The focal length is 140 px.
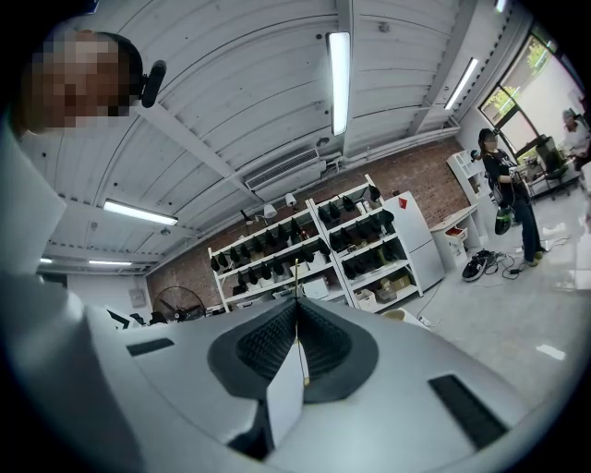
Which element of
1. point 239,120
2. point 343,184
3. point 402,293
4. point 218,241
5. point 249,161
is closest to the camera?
point 239,120

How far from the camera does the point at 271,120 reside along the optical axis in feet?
5.412

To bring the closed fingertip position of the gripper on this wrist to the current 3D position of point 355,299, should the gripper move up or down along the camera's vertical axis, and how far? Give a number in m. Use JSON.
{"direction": "down", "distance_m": 0.933}

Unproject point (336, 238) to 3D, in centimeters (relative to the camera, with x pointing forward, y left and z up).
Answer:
(201.7, -57.0, -8.6)

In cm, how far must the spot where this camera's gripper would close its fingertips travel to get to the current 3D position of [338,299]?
222.3

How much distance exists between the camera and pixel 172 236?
3.284 m

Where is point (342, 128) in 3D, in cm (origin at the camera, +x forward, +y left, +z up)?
(165.1, -61.8, 145.0)

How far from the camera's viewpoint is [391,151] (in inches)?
104.08

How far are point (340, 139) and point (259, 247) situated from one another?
2581 millimetres

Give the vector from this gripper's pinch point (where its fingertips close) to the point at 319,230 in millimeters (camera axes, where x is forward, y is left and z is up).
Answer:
(2011, -345, 91)

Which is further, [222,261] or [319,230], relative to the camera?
[222,261]

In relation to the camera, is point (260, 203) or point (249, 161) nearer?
point (249, 161)

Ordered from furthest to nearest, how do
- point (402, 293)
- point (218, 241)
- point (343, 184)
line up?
point (218, 241) > point (343, 184) > point (402, 293)

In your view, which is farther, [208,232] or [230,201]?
[208,232]

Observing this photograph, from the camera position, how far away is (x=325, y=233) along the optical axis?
2.094 meters

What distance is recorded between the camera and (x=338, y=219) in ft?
7.178

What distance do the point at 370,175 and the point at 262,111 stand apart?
2562 mm

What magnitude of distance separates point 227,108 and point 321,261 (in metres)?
2.424

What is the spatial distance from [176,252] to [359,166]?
5.851 meters

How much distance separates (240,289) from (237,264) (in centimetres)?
49.9

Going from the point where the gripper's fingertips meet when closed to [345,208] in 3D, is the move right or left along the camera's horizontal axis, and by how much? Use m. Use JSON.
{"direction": "right", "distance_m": 0.751}

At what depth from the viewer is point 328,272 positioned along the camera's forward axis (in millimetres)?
2635

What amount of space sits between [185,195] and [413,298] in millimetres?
4468

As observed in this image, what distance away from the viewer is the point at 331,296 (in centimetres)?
195.7

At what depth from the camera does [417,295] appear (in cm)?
180.5

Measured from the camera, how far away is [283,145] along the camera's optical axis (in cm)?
218.1

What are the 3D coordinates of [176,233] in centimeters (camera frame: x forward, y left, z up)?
(301.8, 316.0, -0.8)
